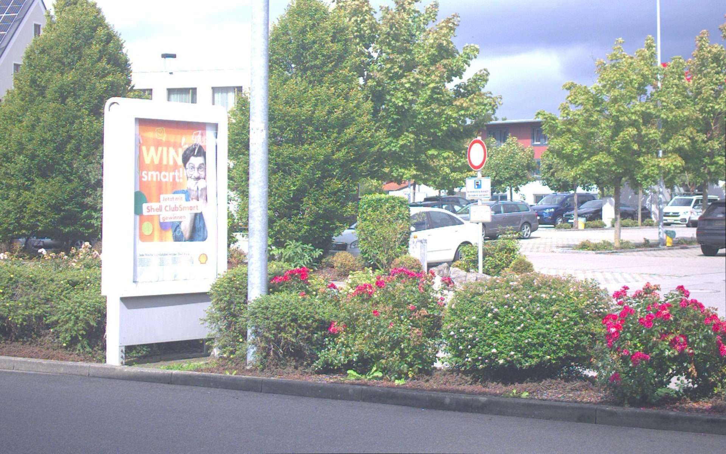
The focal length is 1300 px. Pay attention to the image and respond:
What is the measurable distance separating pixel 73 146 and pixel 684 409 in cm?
2509

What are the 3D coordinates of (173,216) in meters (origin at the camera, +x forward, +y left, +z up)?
(13.41, 1.93, 0.06)

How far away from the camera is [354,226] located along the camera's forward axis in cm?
2701

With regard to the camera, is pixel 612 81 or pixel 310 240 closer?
pixel 310 240

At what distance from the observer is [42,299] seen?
13799 millimetres

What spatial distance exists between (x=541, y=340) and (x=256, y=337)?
368 centimetres

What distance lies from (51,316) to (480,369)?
210 inches

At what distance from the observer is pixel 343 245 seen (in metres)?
28.0

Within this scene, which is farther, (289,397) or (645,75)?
(645,75)

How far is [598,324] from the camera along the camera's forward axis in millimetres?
10332

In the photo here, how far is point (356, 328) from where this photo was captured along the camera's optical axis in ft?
38.4

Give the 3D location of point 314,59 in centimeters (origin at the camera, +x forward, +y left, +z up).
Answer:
(2712, 97, 337)

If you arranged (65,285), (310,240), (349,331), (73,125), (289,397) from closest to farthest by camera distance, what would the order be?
(289,397)
(349,331)
(65,285)
(310,240)
(73,125)

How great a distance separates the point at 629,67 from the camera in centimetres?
3845

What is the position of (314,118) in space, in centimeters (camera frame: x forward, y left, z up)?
(2626, 94, 210)

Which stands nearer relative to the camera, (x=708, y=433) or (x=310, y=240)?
(x=708, y=433)

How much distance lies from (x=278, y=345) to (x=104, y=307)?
273 centimetres

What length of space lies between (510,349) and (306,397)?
1748mm

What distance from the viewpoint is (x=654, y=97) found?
40225 mm

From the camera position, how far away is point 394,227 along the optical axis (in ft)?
81.7

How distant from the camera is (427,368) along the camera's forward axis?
1066cm

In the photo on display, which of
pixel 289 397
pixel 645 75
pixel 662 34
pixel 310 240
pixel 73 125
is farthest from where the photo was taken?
pixel 662 34

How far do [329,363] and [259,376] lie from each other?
0.65 metres
